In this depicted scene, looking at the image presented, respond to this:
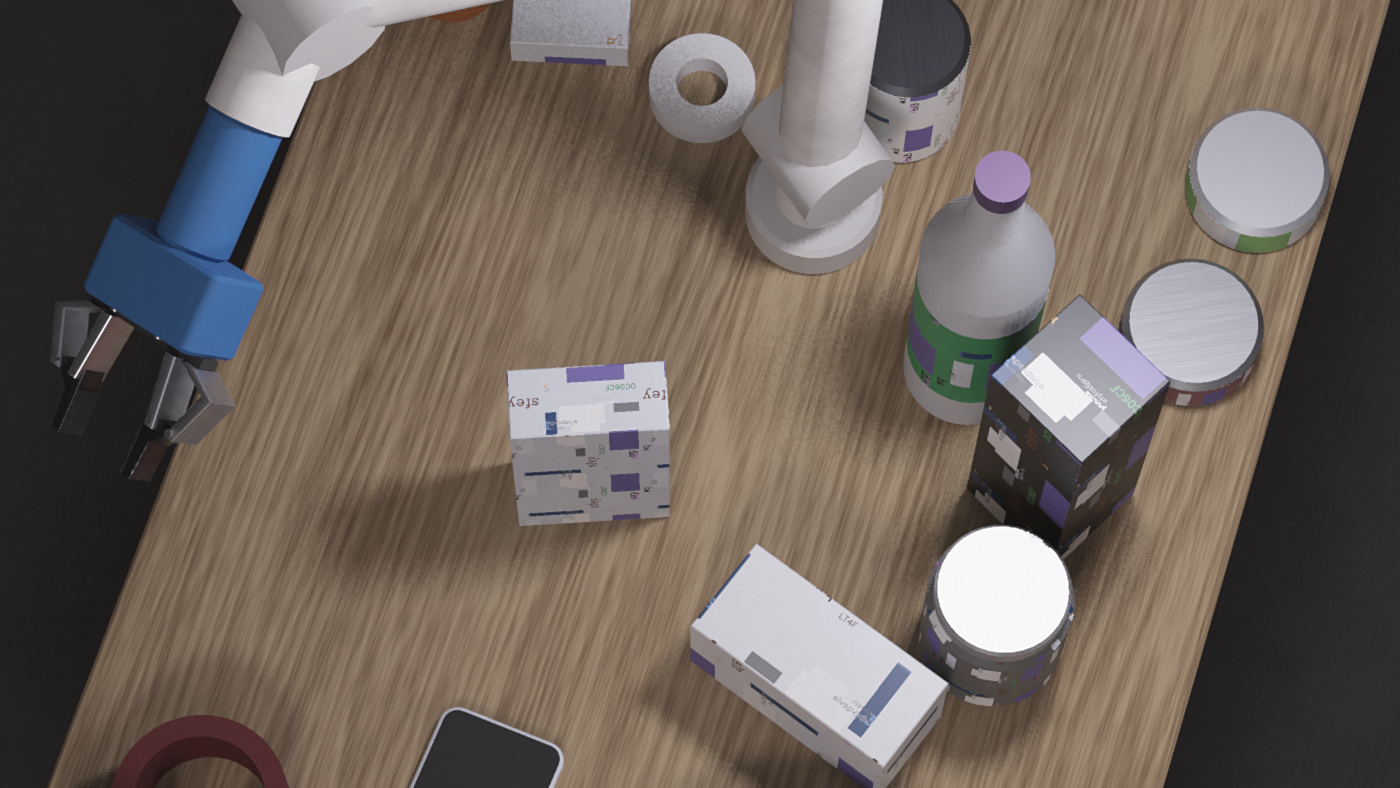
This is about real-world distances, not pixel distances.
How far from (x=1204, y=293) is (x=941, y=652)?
28.6cm

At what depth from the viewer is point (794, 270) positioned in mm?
2581

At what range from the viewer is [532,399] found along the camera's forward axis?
2.39 m

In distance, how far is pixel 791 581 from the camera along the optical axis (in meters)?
2.44

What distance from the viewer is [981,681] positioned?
96.22 inches

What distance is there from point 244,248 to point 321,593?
2.808ft

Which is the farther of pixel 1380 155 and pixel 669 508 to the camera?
pixel 1380 155

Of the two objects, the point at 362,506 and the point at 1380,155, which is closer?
the point at 362,506

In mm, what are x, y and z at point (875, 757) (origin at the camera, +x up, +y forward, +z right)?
(-206, 2410, 100)

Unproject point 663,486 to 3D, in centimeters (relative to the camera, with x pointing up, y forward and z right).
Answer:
(-5.4, 247.8, -2.1)

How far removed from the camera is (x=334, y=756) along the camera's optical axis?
8.151ft

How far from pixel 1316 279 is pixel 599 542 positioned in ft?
3.22

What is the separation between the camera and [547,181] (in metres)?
2.61

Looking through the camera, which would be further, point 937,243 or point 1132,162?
point 1132,162

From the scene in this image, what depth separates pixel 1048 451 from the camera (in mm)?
2364

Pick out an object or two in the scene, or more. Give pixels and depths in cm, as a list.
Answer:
- box (590, 442): 239.4 cm
- bottle (976, 290): 236.5 cm

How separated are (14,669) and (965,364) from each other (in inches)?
40.93

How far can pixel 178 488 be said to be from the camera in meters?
2.54
